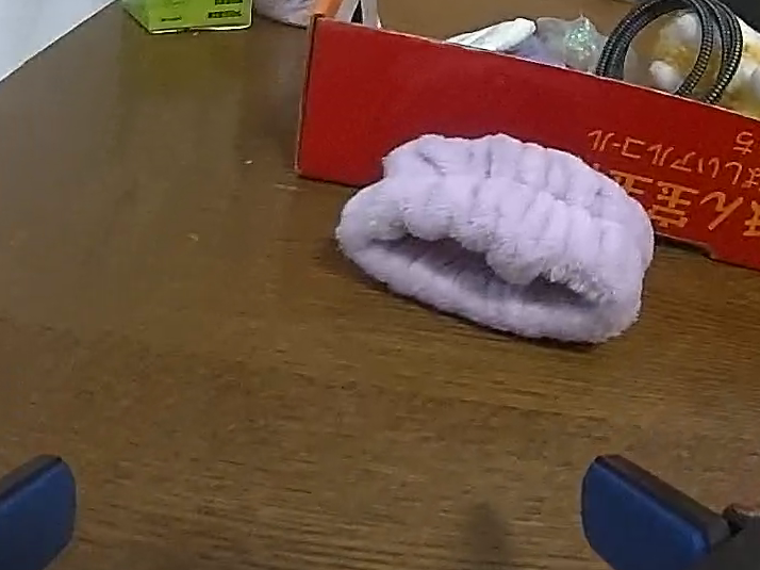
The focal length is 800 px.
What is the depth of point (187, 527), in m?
0.18
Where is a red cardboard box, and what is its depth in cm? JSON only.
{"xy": [757, 194], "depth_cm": 30.5}
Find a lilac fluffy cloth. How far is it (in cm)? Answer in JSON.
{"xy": [502, 232], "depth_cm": 23.5}
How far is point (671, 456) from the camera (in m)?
0.22
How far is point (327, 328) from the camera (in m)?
0.25
